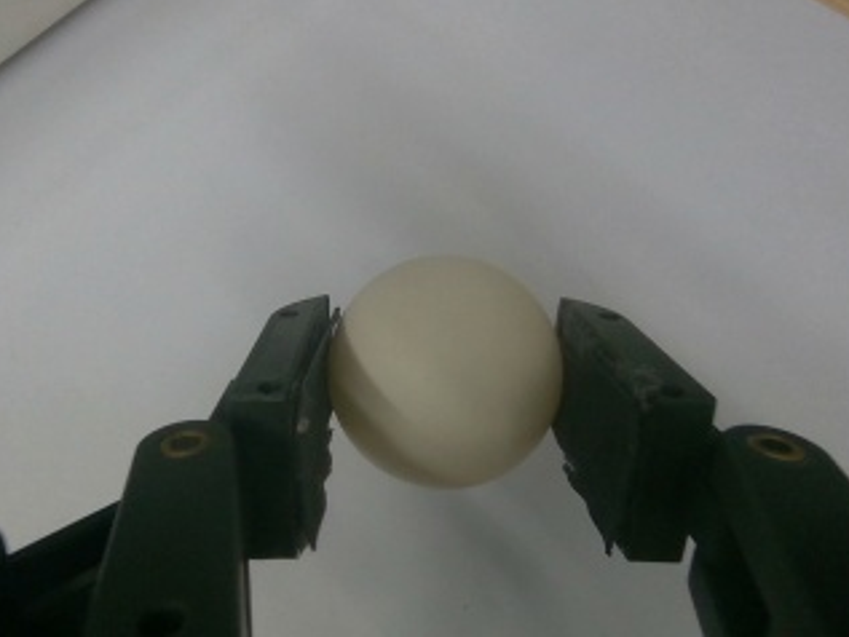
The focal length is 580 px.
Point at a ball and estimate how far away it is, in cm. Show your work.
Position in the image: (443, 386)
Opposite edges: (330, 373), (561, 373)
Apparent size = 561 - 330 = 231 px
Real size ≈ 3.7 cm
Depth = focal length × real size / apparent size = 580 × 3.7 / 231 = 9.3 cm
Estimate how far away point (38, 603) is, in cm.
6.1
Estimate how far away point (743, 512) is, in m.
0.060
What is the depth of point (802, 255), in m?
0.186
